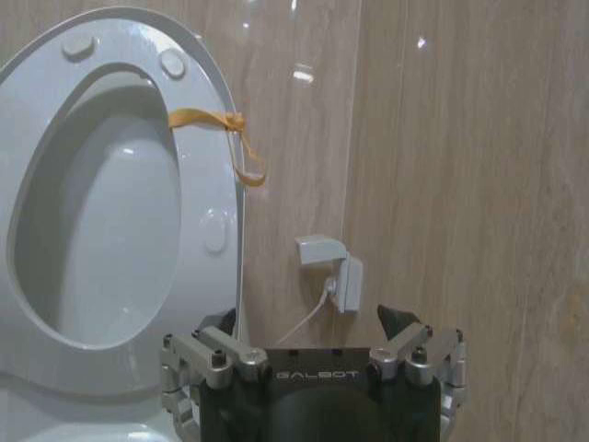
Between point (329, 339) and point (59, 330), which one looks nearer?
point (59, 330)

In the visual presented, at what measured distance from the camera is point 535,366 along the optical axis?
32.2 cm

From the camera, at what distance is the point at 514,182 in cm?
36.8

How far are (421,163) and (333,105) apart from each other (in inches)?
13.39

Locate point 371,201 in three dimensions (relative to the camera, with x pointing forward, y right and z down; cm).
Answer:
(75.7, 18.8, -4.6)

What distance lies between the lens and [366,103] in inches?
32.76

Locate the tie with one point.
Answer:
(207, 117)

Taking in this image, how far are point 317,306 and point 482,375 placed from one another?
43.6 cm

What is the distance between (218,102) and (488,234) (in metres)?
0.41

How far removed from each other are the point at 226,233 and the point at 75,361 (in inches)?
9.41

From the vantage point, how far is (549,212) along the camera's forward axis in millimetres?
322

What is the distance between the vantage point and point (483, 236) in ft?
1.33

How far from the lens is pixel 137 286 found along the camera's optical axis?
468 mm

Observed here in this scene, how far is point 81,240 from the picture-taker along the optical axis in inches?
17.97

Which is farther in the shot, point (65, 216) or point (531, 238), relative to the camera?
point (65, 216)

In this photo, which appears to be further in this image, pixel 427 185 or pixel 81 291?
pixel 427 185

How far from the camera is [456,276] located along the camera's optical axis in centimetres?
44.8

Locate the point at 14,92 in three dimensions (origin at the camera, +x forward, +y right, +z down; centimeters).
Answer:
(39.0, -37.6, -13.2)
